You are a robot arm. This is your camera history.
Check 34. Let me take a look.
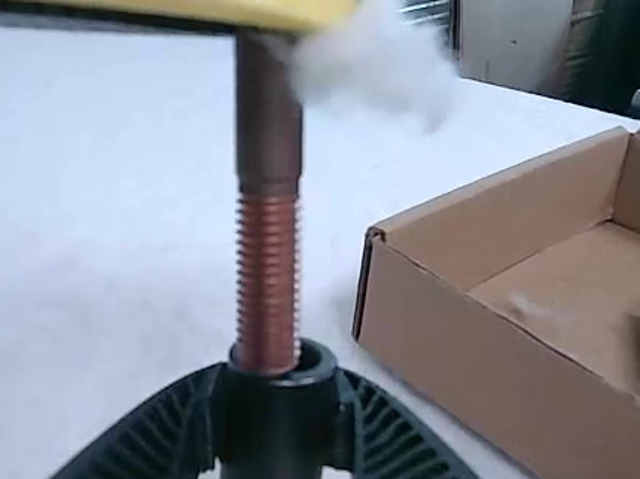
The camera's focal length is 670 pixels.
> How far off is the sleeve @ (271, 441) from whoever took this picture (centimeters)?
10.9cm
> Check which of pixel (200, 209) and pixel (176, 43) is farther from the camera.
Pixel (176, 43)
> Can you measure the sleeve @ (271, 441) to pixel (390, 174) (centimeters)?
23.4cm
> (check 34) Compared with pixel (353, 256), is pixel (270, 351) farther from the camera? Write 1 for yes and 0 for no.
0
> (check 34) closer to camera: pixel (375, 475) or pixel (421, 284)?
Pixel (375, 475)
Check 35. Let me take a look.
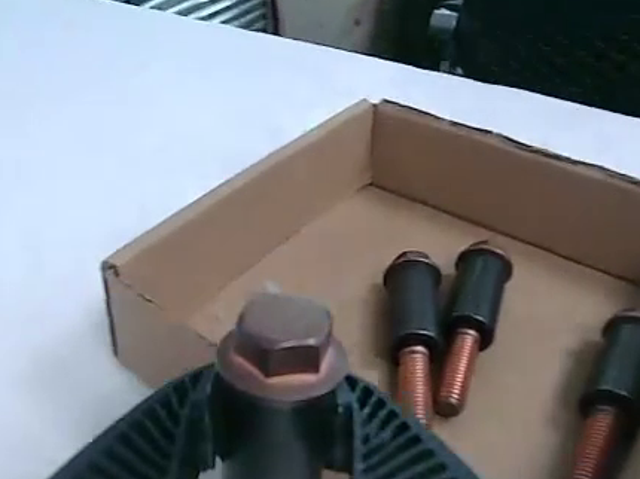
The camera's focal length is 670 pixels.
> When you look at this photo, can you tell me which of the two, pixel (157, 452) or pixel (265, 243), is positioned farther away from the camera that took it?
Pixel (265, 243)
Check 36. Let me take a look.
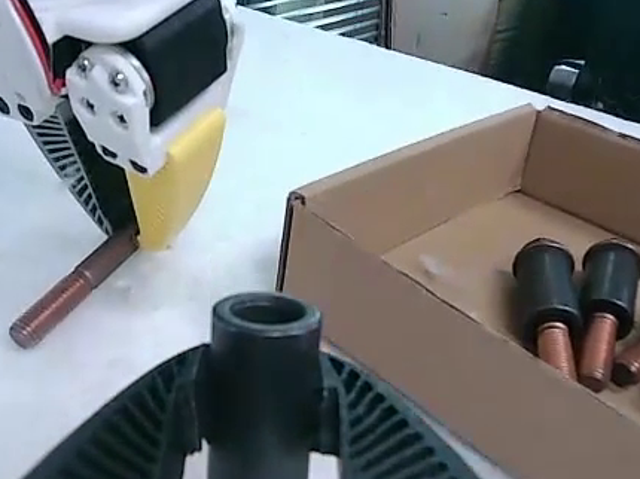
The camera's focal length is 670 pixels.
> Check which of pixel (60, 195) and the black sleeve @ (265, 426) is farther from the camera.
Pixel (60, 195)
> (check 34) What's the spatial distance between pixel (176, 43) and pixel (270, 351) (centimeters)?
43.4cm
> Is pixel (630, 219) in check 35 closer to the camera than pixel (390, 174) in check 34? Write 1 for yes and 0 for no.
1
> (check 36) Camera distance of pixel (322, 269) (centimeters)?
20.4cm
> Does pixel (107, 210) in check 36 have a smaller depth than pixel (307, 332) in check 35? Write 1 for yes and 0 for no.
0
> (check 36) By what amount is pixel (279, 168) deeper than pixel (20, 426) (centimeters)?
14.9cm
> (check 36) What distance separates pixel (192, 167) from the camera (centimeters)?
20.4cm
